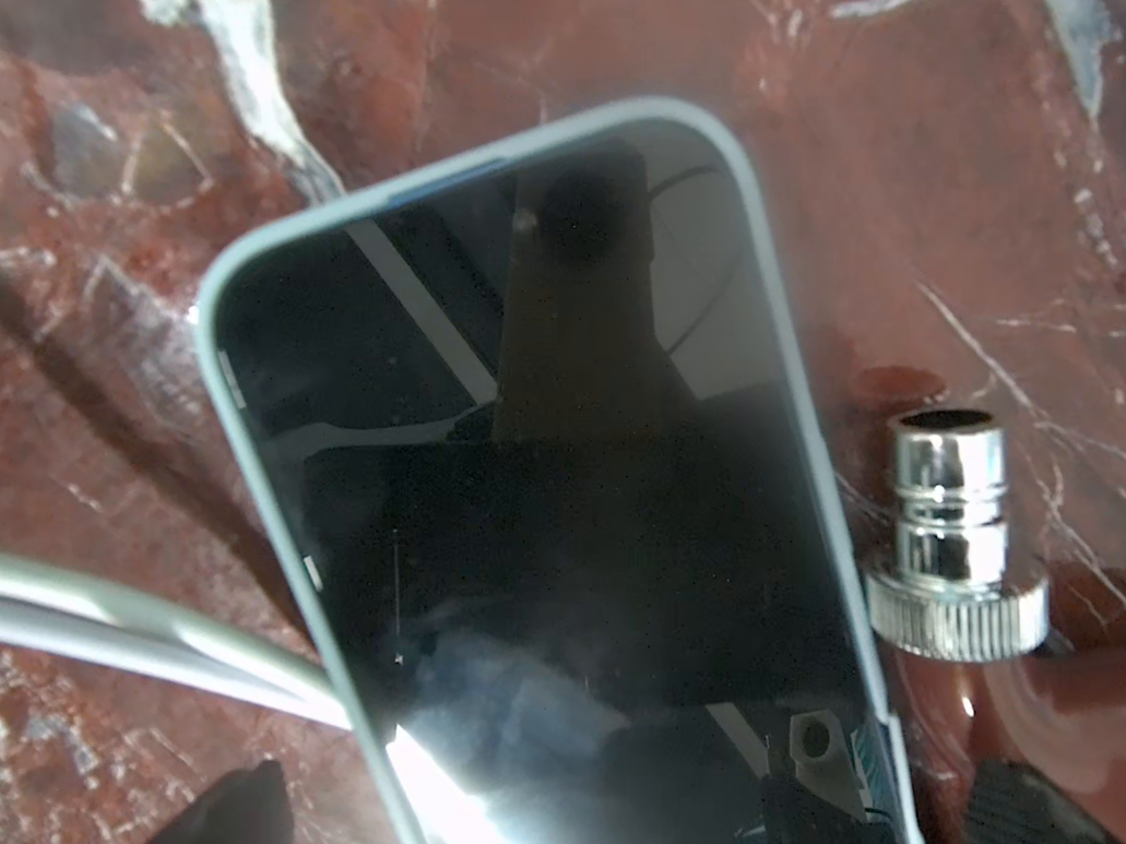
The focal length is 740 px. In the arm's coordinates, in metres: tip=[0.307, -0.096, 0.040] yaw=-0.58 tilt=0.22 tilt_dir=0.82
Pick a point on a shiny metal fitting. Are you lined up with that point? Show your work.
Shiny metal fitting: at (945, 534)
Spot straight below the gripper: (622, 722)
Offset right in the picture ≈ 0.043 m
Offset up in the picture ≈ 0.028 m
Picture right, in the arm's axes = (cos(yaw), sin(yaw)) = (cos(-0.58), sin(-0.58)) = (0.836, -0.548)
Picture up, in the arm's axes = (-sin(yaw), cos(yaw)) = (0.548, 0.836)
Move = offset right · picture right + offset up · picture up = 0.043 · (0.836, -0.548) + 0.028 · (0.548, 0.836) = (0.051, 0.000) m
New position = tip + move = (0.307, -0.096) + (0.051, 0.000) = (0.358, -0.096) m
Distance to move = √(0.051² + 0.000²) = 0.051 m
Lined up (within 0.02 m)? 0.051 ≥ 0.02, so no
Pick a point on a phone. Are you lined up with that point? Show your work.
Phone: at (576, 545)
Spot straight below the gripper: (622, 722)
Offset right in the picture ≈ -0.005 m
Offset up in the picture ≈ 0.026 m
Picture right, in the arm's axes = (cos(yaw), sin(yaw)) = (cos(-0.58), sin(-0.58)) = (0.836, -0.548)
Picture up, in the arm's axes = (-sin(yaw), cos(yaw)) = (0.548, 0.836)
Move = offset right · picture right + offset up · picture up = -0.005 · (0.836, -0.548) + 0.026 · (0.548, 0.836) = (0.010, 0.024) m
New position = tip + move = (0.307, -0.096) + (0.010, 0.024) = (0.317, -0.072) m
Distance to move = √(0.010² + 0.024²) = 0.026 m
Lined up (within 0.02 m)? 0.026 ≥ 0.02, so no
